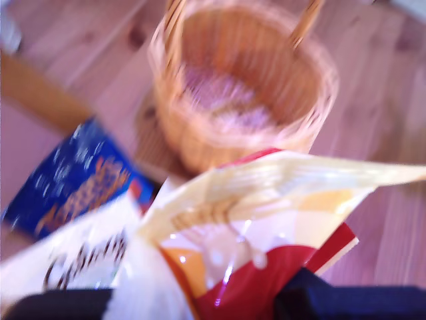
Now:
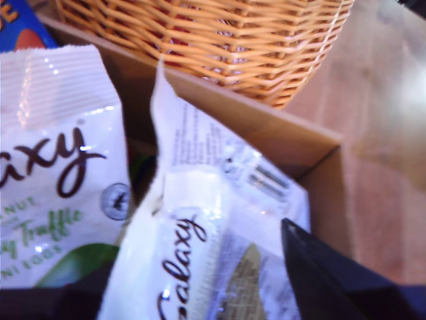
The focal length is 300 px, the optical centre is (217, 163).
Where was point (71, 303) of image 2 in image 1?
on the gripper
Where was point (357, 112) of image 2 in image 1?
[362, 146]
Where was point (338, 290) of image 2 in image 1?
on the gripper
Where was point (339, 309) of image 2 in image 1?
on the gripper
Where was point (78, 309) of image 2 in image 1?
on the gripper
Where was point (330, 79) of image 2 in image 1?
[342, 123]
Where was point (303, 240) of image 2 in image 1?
on the gripper
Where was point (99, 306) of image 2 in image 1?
on the gripper
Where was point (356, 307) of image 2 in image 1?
on the gripper
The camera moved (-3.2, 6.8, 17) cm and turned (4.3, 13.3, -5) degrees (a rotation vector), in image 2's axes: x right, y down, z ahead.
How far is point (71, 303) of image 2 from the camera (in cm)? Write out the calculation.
Match in image 1: it moves with the camera, so can't triangulate
Depth: about 5.8 cm
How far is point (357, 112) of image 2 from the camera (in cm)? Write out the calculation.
Match in image 1: (362, 146)
Lens distortion: small
With the camera's turn undone = (362, 146) rotated by (-4.3, -13.3, 5) degrees = (283, 178)
Disparity in x = 283 - 357 = -74 px
Pixels from centre = 283 - 217 = 66 px
Depth = (focal length * move right - pixels from centre * move ahead) / disparity = (300 * (-3.2) - 66 * 17) / (-74) = (-960 - 1122) / (-74) = -2082 / (-74) = 28.1 cm
